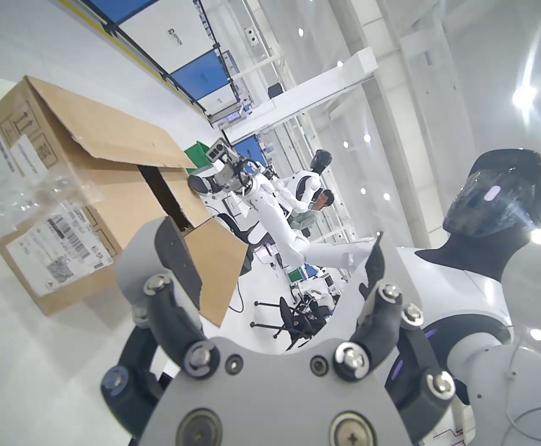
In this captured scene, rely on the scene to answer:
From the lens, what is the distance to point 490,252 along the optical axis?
1.247 feet

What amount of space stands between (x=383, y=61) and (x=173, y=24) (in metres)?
3.664

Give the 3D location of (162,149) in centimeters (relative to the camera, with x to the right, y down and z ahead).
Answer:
(-22.4, -14.5, 39.0)

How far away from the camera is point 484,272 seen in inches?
14.94

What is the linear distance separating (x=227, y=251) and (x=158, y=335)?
356 millimetres

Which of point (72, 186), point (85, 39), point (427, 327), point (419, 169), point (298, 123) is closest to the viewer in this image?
point (72, 186)

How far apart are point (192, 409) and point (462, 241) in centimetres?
55.9

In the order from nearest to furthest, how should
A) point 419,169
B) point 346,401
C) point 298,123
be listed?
point 346,401
point 419,169
point 298,123

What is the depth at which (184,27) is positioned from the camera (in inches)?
98.85

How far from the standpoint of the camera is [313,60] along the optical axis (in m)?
4.862

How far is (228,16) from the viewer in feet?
14.647

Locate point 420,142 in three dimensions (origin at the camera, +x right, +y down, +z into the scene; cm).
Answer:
(308.7, -172.4, 421.1)

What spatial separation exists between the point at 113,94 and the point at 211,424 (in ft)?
8.492

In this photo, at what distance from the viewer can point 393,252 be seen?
10.5 cm

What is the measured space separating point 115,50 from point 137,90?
49.8 centimetres

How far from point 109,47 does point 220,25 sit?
12.103 feet

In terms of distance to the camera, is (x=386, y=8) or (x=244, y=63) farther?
(x=244, y=63)

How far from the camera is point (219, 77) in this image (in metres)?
3.914

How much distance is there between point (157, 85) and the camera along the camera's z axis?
298.2 cm

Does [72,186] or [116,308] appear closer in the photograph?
[72,186]

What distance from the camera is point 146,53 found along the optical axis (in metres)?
2.654

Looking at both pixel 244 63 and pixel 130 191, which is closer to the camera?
pixel 130 191

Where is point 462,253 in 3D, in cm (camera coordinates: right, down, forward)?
(39.4, 6.6, 40.8)
